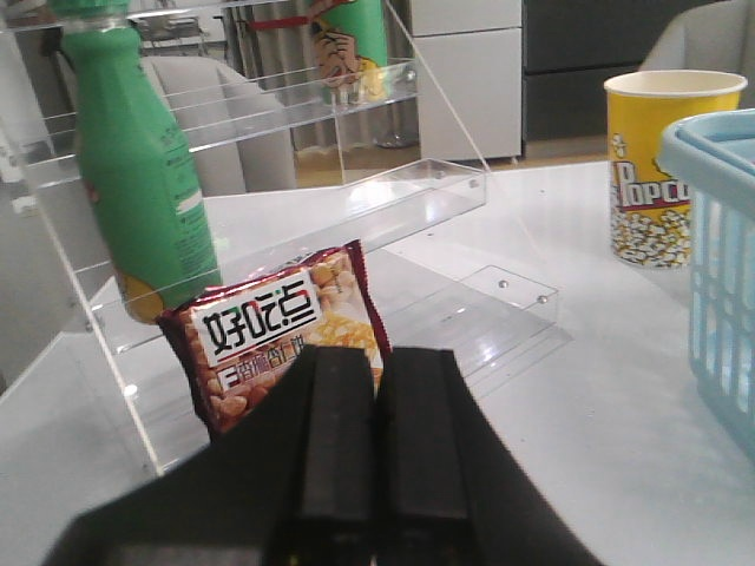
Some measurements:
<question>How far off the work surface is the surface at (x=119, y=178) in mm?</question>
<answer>203 millimeters</answer>
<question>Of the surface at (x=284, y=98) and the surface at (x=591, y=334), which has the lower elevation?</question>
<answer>The surface at (x=591, y=334)</answer>
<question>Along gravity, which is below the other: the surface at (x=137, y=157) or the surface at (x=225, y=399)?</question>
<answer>The surface at (x=225, y=399)</answer>
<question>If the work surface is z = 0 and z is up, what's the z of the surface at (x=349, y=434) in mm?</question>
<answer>230 millimeters</answer>
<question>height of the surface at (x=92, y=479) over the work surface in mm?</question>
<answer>0 millimeters</answer>
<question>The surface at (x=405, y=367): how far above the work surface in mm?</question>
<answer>227 millimeters</answer>
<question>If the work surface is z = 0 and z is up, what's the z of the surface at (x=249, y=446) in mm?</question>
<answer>235 millimeters</answer>
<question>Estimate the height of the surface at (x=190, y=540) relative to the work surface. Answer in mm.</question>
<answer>241 millimeters</answer>
